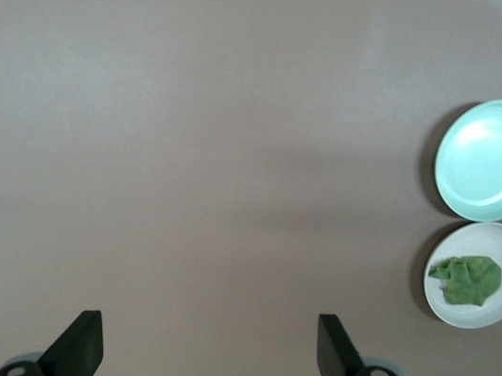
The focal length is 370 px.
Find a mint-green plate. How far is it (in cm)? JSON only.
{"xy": [483, 165], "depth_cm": 61.2}
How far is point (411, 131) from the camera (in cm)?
59.7
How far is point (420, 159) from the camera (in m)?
0.61
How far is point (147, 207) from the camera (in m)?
0.59
